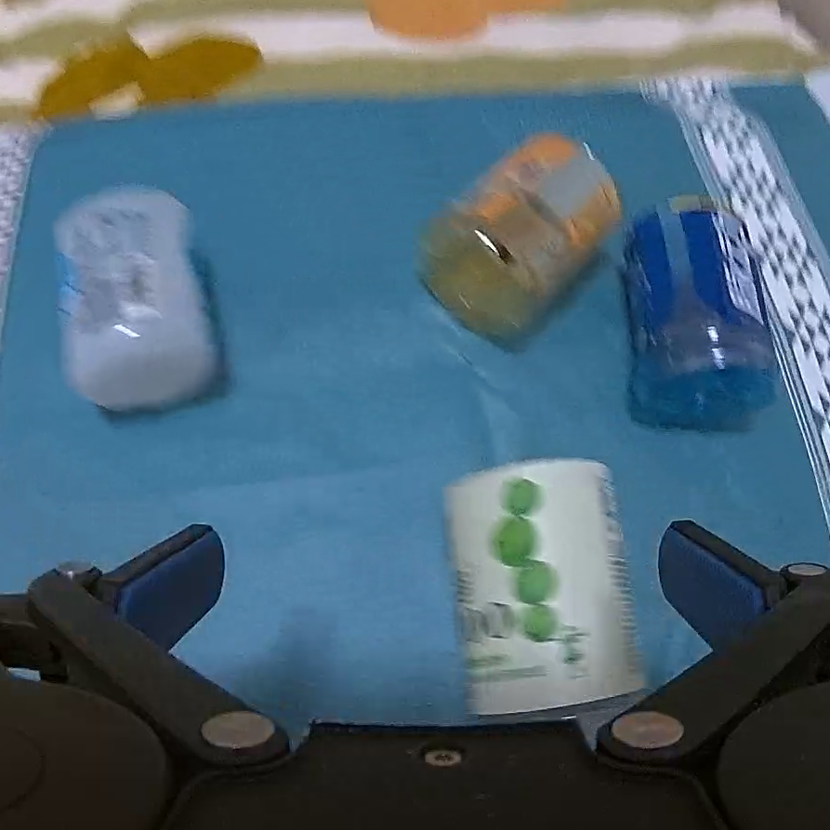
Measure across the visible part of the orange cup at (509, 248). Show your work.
True size ≈ 9.6 cm
Opposite edges: (449, 313), (594, 157)
Apparent size = sqrt((594 - 449)^2 + (313 - 157)^2) = 213 px
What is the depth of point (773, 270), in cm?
35.7
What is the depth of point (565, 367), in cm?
31.4
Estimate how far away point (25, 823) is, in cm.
4.1
